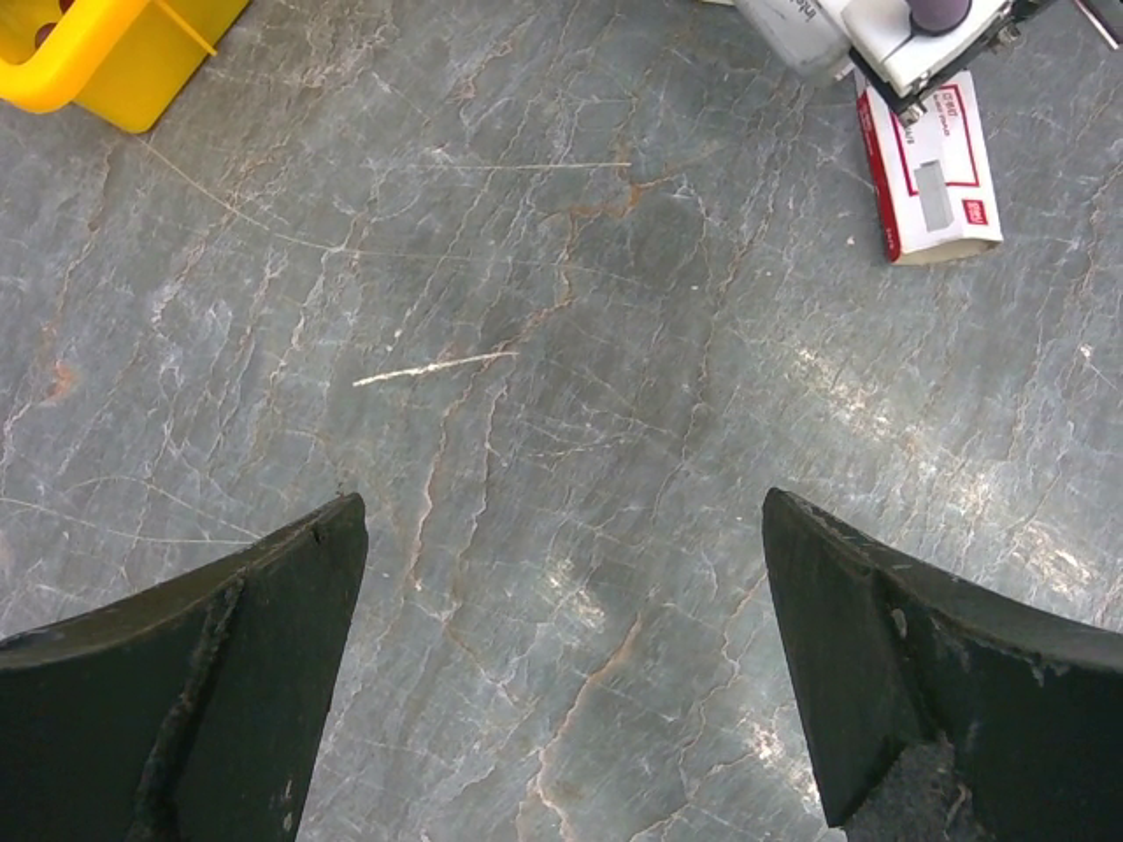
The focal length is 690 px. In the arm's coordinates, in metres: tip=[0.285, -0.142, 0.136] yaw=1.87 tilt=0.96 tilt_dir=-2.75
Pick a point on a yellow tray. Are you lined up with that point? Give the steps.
Yellow tray: pixel (118, 57)
Where the gripper would land if lowered vertically: (606, 497)
Gap right in the picture ~ -0.181 m
Gap up in the picture ~ 0.168 m
Picture right, in the arm's axes = (cos(yaw), sin(yaw)) = (cos(1.87), sin(1.87)) = (-0.295, 0.956)
Picture up, in the arm's axes = (-sin(yaw), cos(yaw)) = (-0.956, -0.295)
Move = gap right * picture right + gap up * picture up = -0.181 * (-0.295, 0.956) + 0.168 * (-0.956, -0.295) = (-0.107, -0.223) m
Target = tip + move = (0.285, -0.142) + (-0.107, -0.223) = (0.178, -0.365) m
Length of the move = sqrt((-0.107)**2 + (-0.223)**2) = 0.247 m
Lined up (within 0.02 m)? 0.247 >= 0.02, so no
